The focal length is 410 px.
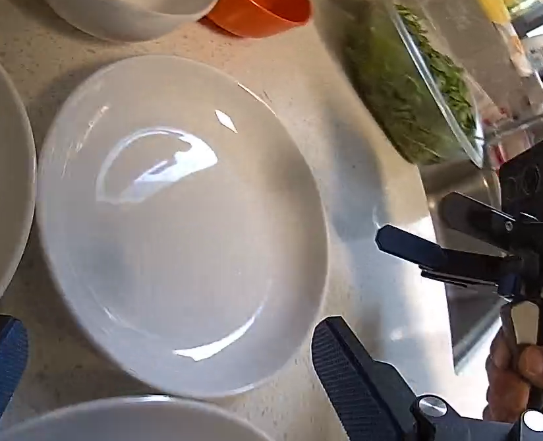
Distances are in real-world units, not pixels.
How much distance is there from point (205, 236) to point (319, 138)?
164mm

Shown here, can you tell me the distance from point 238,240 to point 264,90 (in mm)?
133

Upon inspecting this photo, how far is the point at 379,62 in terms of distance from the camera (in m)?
0.417

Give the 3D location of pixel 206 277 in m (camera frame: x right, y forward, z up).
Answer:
(-0.032, 0.201, -0.029)

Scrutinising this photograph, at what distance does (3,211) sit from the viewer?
13.1 centimetres

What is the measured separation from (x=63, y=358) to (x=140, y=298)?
0.043 m

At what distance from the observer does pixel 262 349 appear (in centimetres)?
21.7

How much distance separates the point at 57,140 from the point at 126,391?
0.115 meters

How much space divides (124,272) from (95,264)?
0.046 ft

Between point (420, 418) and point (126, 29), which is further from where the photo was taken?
point (126, 29)

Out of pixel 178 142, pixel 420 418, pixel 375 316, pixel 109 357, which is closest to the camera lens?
pixel 420 418

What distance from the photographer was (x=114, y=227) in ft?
0.554

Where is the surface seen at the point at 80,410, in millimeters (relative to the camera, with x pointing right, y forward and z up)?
(-71, 135, -76)

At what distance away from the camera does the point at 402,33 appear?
377mm

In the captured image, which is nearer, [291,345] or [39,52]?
[39,52]

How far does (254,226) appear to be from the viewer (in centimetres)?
23.5

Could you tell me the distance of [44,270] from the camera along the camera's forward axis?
0.147m

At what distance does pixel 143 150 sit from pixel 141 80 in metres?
0.040

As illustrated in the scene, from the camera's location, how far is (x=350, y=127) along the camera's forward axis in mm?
386

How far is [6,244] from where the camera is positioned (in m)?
0.128

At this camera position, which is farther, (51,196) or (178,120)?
(178,120)

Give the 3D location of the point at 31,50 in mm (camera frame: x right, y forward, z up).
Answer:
(-111, 159, 84)

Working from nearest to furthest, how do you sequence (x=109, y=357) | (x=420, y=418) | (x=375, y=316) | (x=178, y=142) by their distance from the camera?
(x=420, y=418)
(x=109, y=357)
(x=178, y=142)
(x=375, y=316)
